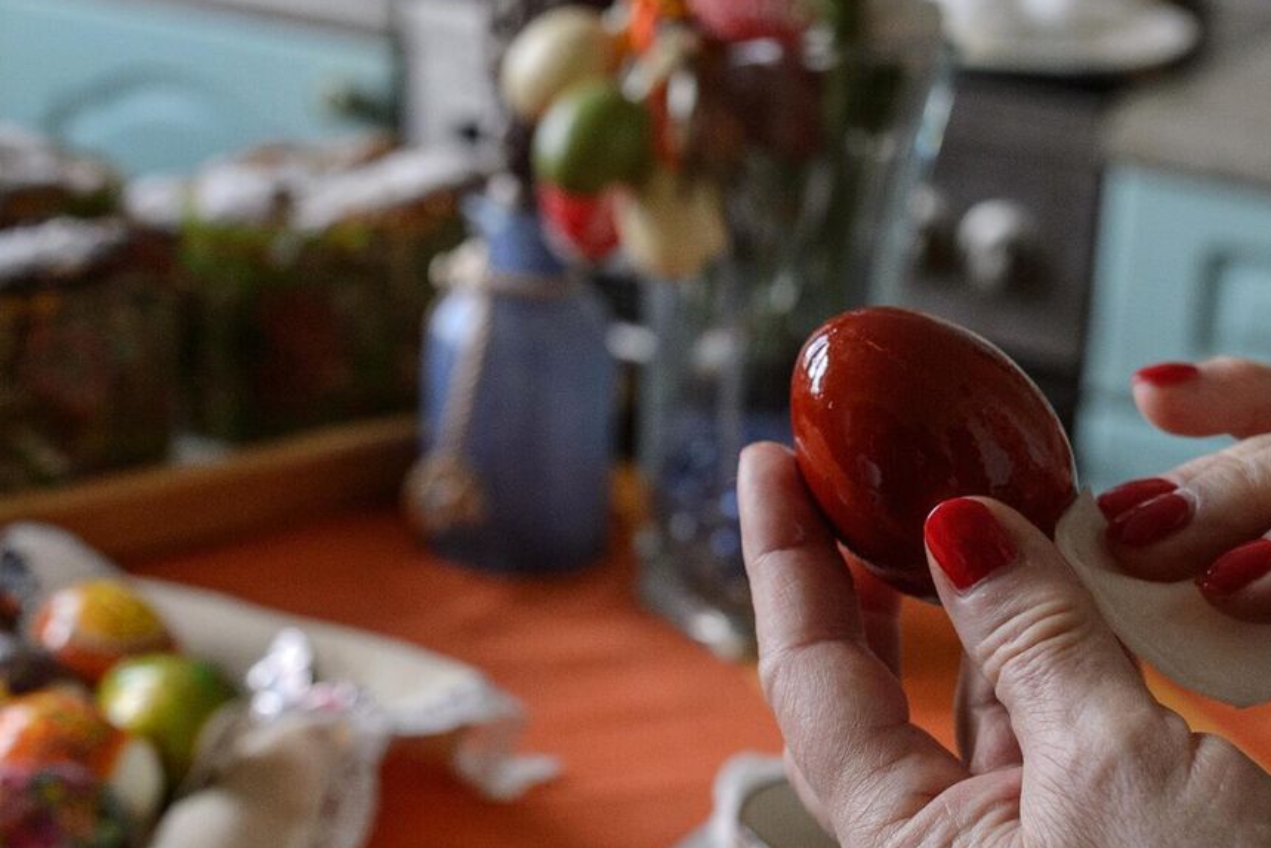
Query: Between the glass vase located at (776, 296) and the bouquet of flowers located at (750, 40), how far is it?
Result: 10cm.
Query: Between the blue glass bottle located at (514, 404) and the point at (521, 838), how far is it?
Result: 26cm.
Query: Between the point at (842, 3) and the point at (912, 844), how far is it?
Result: 50cm.
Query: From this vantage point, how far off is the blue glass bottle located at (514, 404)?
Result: 135cm.
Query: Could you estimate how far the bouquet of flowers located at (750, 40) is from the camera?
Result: 126cm.
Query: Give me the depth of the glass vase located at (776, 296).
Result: 131cm.
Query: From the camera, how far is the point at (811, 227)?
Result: 130cm.
